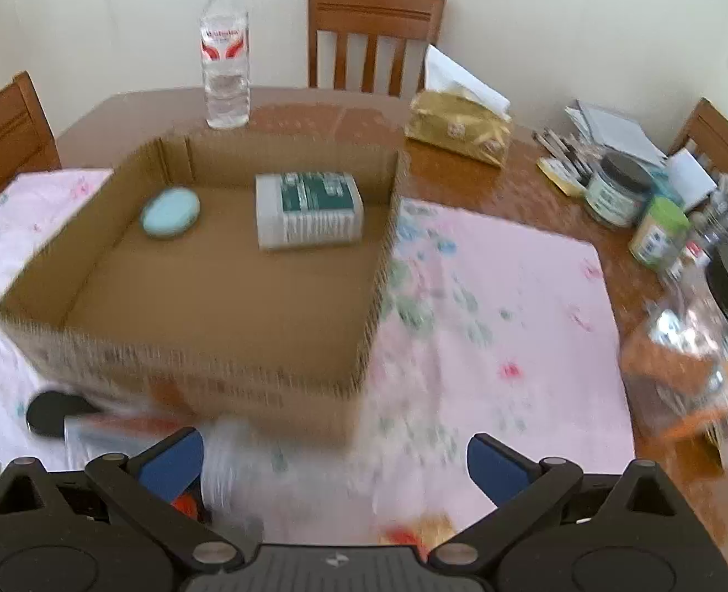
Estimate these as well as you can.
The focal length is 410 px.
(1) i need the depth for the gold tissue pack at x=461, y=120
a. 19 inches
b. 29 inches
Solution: a. 19 inches
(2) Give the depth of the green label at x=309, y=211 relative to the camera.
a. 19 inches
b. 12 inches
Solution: b. 12 inches
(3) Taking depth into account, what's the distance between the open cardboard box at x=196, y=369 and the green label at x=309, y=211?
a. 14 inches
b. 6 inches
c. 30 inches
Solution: b. 6 inches
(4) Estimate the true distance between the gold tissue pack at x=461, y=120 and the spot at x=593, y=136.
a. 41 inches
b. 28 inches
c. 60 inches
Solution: b. 28 inches
